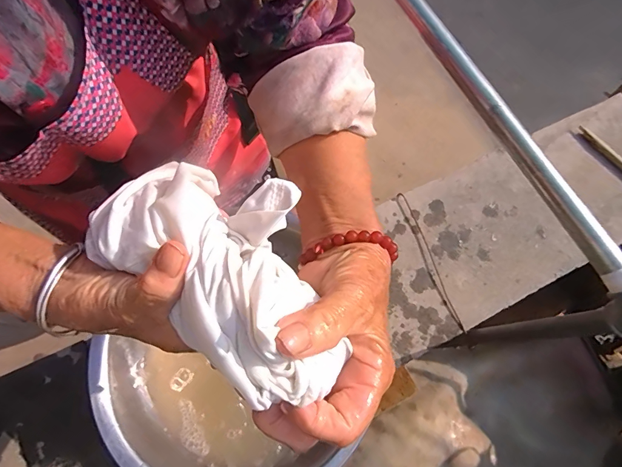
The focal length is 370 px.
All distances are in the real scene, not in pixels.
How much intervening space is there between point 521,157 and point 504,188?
0.325 m

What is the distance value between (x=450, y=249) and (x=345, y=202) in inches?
17.01

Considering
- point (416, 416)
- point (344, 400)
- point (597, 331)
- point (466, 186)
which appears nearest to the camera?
point (344, 400)

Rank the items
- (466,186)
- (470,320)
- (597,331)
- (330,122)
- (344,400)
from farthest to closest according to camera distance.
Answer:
1. (466,186)
2. (470,320)
3. (597,331)
4. (330,122)
5. (344,400)

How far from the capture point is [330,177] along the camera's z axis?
250 millimetres

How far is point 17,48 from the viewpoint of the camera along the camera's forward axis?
6.42 inches

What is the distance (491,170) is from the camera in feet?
2.194

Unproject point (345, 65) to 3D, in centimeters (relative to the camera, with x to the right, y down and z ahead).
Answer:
(2.4, -11.5, 25.1)

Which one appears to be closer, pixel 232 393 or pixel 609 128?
pixel 232 393

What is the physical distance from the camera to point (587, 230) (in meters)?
0.342

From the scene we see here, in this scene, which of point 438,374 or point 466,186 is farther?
point 438,374

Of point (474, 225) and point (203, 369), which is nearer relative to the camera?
point (203, 369)

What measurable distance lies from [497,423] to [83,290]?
948mm

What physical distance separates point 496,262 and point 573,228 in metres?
0.274

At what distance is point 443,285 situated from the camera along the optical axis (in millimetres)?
600

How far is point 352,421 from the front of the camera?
0.573 feet

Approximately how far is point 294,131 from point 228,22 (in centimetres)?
8.1

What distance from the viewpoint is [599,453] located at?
0.830 metres

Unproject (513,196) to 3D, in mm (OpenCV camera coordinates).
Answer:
(361, -65, 654)

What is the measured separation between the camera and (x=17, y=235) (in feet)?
0.809

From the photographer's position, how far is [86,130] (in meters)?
0.207

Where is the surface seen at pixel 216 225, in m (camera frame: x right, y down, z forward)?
(-0.054, -0.004, 0.208)

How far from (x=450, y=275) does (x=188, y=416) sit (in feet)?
1.464
